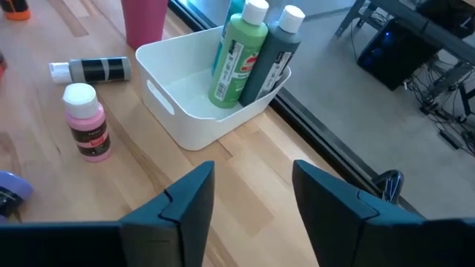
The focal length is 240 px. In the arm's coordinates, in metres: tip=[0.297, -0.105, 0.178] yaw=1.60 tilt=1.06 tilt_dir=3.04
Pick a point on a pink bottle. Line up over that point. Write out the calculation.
Pink bottle: at (84, 110)
Going straight down, the gripper lands at: (203, 259)
Error right in the image ≈ -0.130 m
Error up in the image ≈ 0.097 m
Image right, in the arm's axes = (cos(yaw), sin(yaw)) = (cos(1.60), sin(1.60)) = (-0.029, 1.000)
Image up, in the arm's axes = (-sin(yaw), cos(yaw)) = (-1.000, -0.029)
Move = error right · image right + error up · image up = -0.130 · (-0.029, 1.000) + 0.097 · (-1.000, -0.029) = (-0.093, -0.133) m
Target = tip + move = (0.297, -0.105) + (-0.093, -0.133) = (0.204, -0.238) m
Length of the move = √((-0.093)² + (-0.133)²) = 0.162 m
Lined up to begin with (within 0.02 m)? 0.162 ≥ 0.02, so no
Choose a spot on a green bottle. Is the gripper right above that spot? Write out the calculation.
Green bottle: at (246, 33)
Going straight down, the gripper lands at: (203, 259)
Error right in the image ≈ 0.013 m
Error up in the image ≈ 0.219 m
Image right, in the arm's axes = (cos(yaw), sin(yaw)) = (cos(1.60), sin(1.60)) = (-0.029, 1.000)
Image up, in the arm's axes = (-sin(yaw), cos(yaw)) = (-1.000, -0.029)
Move = error right · image right + error up · image up = 0.013 · (-0.029, 1.000) + 0.219 · (-1.000, -0.029) = (-0.219, 0.007) m
Target = tip + move = (0.297, -0.105) + (-0.219, 0.007) = (0.078, -0.098) m
Length of the move = √((-0.219)² + 0.007²) = 0.219 m
Lined up (within 0.02 m)? 0.219 ≥ 0.02, so no
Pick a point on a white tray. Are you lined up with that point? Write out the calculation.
White tray: at (175, 59)
Going straight down, the gripper lands at: (203, 259)
Error right in the image ≈ -0.073 m
Error up in the image ≈ 0.255 m
Image right, in the arm's axes = (cos(yaw), sin(yaw)) = (cos(1.60), sin(1.60)) = (-0.029, 1.000)
Image up, in the arm's axes = (-sin(yaw), cos(yaw)) = (-1.000, -0.029)
Move = error right · image right + error up · image up = -0.073 · (-0.029, 1.000) + 0.255 · (-1.000, -0.029) = (-0.253, -0.080) m
Target = tip + move = (0.297, -0.105) + (-0.253, -0.080) = (0.044, -0.185) m
Length of the move = √((-0.253)² + (-0.080)²) = 0.265 m
Lined up (within 0.02 m)? 0.265 ≥ 0.02, so no
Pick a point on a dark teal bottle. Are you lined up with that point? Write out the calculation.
Dark teal bottle: at (283, 41)
Going straight down, the gripper lands at: (203, 259)
Error right in the image ≈ 0.063 m
Error up in the image ≈ 0.225 m
Image right, in the arm's axes = (cos(yaw), sin(yaw)) = (cos(1.60), sin(1.60)) = (-0.029, 1.000)
Image up, in the arm's axes = (-sin(yaw), cos(yaw)) = (-1.000, -0.029)
Move = error right · image right + error up · image up = 0.063 · (-0.029, 1.000) + 0.225 · (-1.000, -0.029) = (-0.227, 0.056) m
Target = tip + move = (0.297, -0.105) + (-0.227, 0.056) = (0.070, -0.049) m
Length of the move = √((-0.227)² + 0.056²) = 0.234 m
Lined up (within 0.02 m)? 0.234 ≥ 0.02, so no
